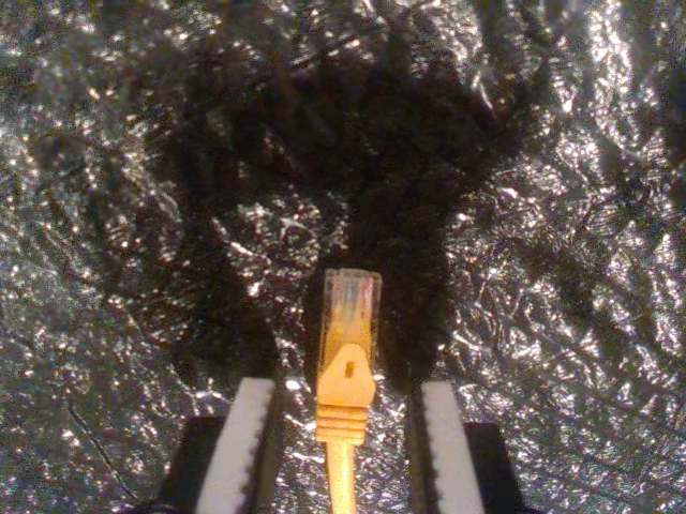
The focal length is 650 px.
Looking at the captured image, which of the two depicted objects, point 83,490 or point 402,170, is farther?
point 83,490

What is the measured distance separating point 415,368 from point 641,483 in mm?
71

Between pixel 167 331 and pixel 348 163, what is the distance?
5.1 centimetres

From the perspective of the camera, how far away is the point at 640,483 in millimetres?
166

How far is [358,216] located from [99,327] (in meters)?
0.057

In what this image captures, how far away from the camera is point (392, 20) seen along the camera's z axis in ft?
0.367

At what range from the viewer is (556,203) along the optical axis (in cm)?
12.9

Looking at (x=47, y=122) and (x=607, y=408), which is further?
(x=607, y=408)

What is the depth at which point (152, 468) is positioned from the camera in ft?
0.489

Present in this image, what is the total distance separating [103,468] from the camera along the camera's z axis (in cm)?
14.8

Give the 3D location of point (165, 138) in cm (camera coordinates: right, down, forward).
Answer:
(-3.3, -2.1, 11.7)

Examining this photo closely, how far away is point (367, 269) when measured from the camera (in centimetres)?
13.1

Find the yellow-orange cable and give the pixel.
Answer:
[344,422]

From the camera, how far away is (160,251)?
126mm

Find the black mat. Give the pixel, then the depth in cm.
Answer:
(129, 213), 12.2 cm

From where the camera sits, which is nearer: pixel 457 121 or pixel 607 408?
pixel 457 121

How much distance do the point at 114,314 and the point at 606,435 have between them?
0.378ft

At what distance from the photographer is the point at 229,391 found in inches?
5.58

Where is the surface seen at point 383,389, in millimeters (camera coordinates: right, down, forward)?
(7, 30, 145)
